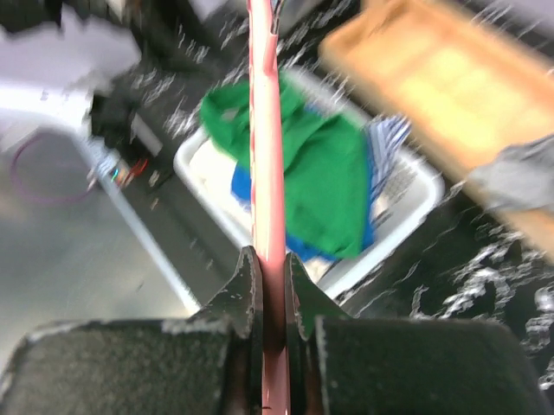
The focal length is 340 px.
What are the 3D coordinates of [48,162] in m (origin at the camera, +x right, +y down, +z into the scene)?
(-0.509, -0.108, 0.737)

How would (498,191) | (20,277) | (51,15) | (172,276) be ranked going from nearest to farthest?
(51,15)
(498,191)
(172,276)
(20,277)

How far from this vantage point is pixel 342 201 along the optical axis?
1.450 feet

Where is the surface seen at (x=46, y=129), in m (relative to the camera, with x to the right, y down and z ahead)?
(-0.542, -0.190, 0.776)

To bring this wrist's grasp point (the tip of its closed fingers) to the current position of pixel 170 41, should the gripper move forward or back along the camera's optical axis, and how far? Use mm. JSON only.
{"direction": "forward", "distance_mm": 232}

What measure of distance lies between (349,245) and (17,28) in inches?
18.72

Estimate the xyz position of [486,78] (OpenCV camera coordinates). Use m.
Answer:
(0.392, -0.253, 0.637)

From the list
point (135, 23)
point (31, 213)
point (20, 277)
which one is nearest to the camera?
point (135, 23)

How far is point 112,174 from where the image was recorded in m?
0.691

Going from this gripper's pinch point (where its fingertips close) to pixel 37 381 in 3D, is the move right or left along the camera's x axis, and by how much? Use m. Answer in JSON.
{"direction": "left", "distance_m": 0.020}

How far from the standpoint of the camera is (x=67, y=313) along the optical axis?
1.923 ft

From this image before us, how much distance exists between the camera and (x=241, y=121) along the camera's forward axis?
479 mm

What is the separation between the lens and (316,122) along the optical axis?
0.460 meters

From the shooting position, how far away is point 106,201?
2.199ft

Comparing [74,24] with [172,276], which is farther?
[74,24]

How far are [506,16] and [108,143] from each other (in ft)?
2.735

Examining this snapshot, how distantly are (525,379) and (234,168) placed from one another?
518mm

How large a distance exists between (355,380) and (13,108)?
2.179ft

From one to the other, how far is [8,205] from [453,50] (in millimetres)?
972

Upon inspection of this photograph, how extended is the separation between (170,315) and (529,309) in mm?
544

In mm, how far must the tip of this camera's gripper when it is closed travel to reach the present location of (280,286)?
30

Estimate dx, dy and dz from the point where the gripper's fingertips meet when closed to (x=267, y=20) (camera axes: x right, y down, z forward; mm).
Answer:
(-4, -108, 6)

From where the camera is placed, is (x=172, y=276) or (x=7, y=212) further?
(x=7, y=212)

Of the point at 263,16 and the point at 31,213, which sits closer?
the point at 263,16

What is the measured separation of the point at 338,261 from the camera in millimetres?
506

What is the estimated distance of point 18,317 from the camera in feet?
1.960

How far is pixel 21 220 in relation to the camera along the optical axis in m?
0.685
